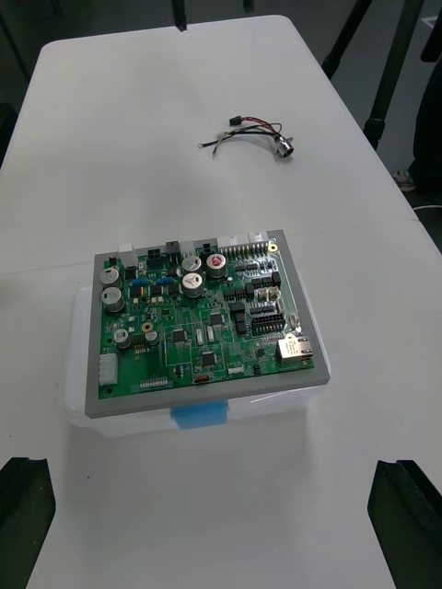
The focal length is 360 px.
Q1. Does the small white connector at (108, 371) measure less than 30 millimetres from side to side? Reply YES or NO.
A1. YES.

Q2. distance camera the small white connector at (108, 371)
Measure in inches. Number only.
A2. 11.2

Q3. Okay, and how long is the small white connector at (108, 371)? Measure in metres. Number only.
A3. 0.024

